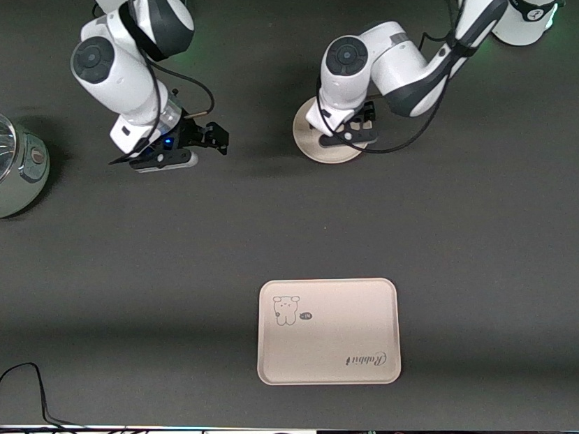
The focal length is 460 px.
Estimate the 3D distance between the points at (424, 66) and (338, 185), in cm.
42.3
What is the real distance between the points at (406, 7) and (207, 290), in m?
0.926
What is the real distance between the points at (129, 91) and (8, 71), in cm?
85.9
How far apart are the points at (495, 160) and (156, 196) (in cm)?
83.7
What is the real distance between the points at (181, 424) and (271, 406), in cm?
18.9
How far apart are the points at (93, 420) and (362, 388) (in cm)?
56.8
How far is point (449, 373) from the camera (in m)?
0.954
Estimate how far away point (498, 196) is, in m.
1.083
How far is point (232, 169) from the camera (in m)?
1.138
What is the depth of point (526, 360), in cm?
95.4
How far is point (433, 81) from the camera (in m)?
0.745
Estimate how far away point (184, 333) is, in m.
1.002
